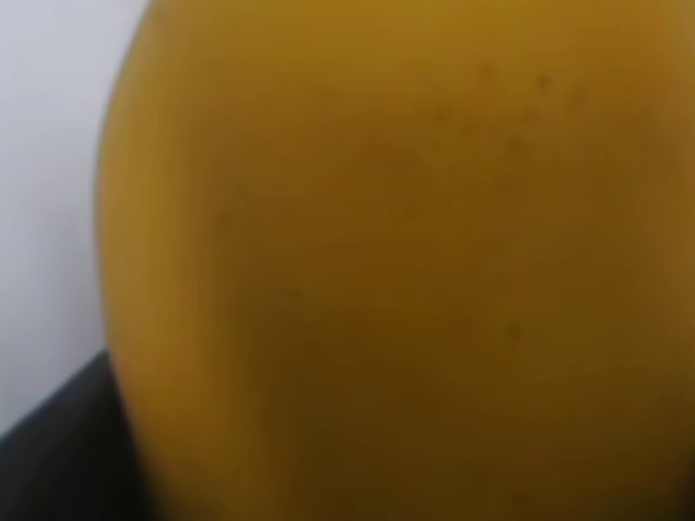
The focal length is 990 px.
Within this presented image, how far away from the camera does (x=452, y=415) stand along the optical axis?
0.087 meters

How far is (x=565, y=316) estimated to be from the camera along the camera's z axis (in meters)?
0.086

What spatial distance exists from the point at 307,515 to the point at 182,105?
3.8 cm

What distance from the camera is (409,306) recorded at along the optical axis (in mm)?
84

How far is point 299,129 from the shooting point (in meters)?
0.083

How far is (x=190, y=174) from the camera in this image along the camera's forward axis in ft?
0.286

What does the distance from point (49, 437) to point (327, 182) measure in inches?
1.46

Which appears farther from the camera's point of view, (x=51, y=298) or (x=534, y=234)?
(x=51, y=298)

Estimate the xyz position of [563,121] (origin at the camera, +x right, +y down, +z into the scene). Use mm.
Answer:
(18, -12, 83)

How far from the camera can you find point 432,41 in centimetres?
8.1

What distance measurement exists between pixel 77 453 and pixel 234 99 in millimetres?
36

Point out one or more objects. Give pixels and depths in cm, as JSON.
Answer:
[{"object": "yellow-orange mango", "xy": [420, 208], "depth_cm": 8.3}]

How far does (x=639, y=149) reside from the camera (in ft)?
0.288

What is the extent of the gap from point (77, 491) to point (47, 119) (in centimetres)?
6.1

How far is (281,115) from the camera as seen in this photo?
3.28 inches

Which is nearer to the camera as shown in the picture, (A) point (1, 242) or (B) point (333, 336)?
(B) point (333, 336)

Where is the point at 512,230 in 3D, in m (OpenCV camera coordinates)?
(0.014, -0.003, 0.083)

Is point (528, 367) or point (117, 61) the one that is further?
point (117, 61)
